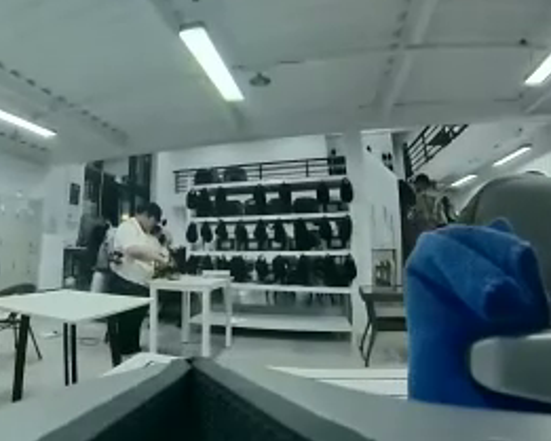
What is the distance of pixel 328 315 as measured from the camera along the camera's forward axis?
4276mm

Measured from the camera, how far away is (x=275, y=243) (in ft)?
12.530

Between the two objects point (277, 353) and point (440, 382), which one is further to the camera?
point (277, 353)

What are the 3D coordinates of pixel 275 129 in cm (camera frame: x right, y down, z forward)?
(2.9, -125.7, 438.2)

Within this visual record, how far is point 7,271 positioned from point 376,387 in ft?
16.067

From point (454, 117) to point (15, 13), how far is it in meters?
4.898

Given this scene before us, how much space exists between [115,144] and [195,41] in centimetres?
303.0

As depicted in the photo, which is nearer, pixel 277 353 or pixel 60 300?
pixel 60 300

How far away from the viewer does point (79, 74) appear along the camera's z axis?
2.687 metres

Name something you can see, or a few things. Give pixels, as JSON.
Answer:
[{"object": "cloth", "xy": [476, 311]}]

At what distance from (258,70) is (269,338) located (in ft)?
9.596

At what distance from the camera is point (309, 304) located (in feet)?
15.314

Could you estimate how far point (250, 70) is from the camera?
10.032 feet

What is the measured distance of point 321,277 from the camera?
3815mm

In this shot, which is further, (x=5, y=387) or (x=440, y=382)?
(x=5, y=387)

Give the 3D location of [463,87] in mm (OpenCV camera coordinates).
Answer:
(2303, -1507, 3558)

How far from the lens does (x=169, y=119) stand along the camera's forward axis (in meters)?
4.122

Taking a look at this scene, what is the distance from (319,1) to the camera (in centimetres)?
220.6
